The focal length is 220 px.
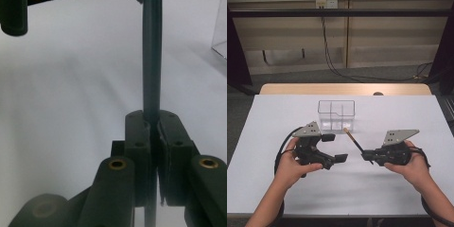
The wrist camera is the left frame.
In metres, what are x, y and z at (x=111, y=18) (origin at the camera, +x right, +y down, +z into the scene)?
(-0.002, -0.157, 0.370)

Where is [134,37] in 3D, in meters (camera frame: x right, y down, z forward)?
(0.032, -0.111, 0.321)

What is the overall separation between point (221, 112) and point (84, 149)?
0.14 metres

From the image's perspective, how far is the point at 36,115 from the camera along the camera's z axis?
0.809ft

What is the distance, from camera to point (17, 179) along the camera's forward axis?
0.20 metres

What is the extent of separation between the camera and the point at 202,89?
0.766 ft

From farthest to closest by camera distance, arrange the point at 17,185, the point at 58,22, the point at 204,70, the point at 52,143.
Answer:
1. the point at 58,22
2. the point at 204,70
3. the point at 52,143
4. the point at 17,185

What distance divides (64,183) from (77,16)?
1.005 feet

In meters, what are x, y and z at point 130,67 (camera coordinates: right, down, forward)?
(0.022, -0.057, 0.276)

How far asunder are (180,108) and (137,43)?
5.26 inches

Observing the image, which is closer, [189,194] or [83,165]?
[189,194]

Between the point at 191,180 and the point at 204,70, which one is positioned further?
the point at 204,70

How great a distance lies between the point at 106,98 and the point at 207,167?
7.45 inches

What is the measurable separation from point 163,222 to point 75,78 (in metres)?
0.19

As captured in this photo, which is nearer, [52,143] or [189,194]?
[189,194]

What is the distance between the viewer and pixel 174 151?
7.2 cm

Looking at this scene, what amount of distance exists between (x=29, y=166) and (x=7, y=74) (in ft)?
0.51

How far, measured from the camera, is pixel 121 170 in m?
0.07

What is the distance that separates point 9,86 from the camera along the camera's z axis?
0.29 meters

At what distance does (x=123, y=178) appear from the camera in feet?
0.20

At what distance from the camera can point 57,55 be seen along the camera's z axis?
31.8 centimetres

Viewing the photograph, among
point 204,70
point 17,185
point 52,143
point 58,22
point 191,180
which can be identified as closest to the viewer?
point 191,180

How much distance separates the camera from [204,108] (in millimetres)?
216
